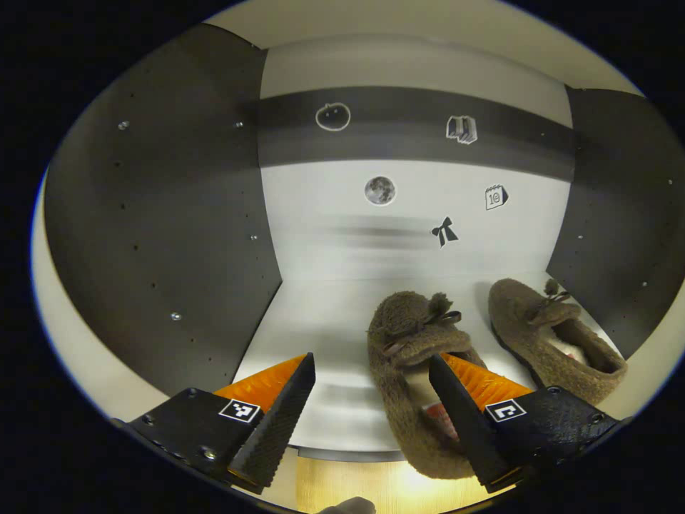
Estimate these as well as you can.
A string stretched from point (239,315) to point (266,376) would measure 0.147 m.
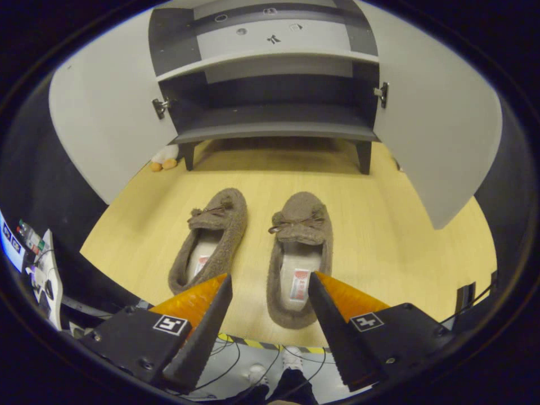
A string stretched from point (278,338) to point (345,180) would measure 0.386 m.
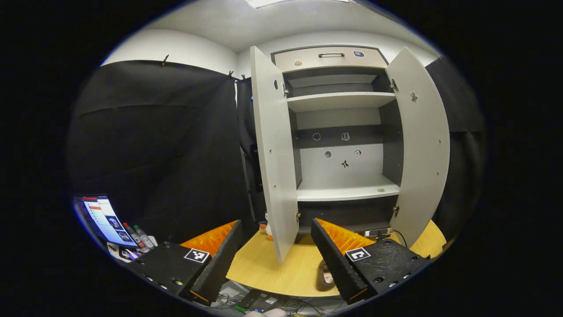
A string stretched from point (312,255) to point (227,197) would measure 0.827 m.
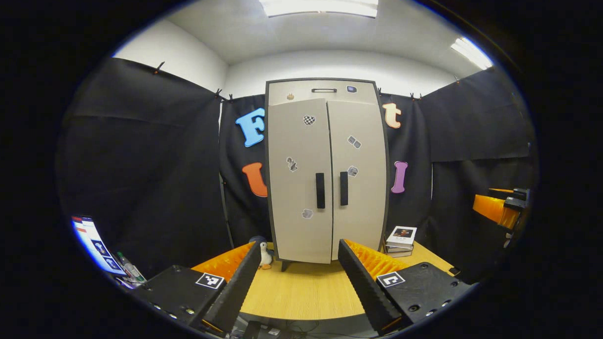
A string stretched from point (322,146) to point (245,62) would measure 2.227 m.
